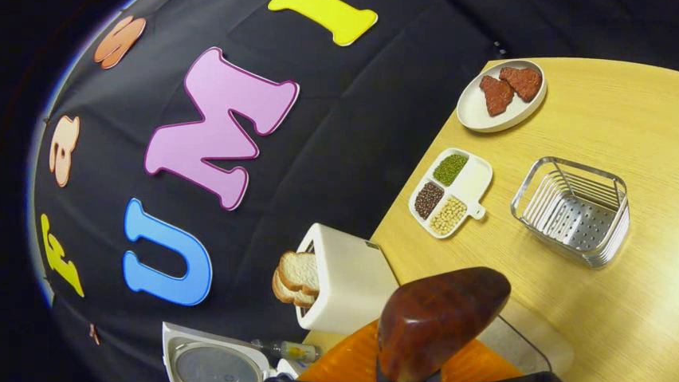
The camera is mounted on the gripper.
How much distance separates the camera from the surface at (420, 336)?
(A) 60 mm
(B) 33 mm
A

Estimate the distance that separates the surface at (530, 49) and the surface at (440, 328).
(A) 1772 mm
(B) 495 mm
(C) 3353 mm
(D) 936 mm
D

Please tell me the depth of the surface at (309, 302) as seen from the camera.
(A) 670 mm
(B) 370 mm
B

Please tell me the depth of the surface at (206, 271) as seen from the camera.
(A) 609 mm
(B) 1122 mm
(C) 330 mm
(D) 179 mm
A

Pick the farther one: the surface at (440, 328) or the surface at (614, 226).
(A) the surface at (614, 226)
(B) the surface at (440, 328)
A

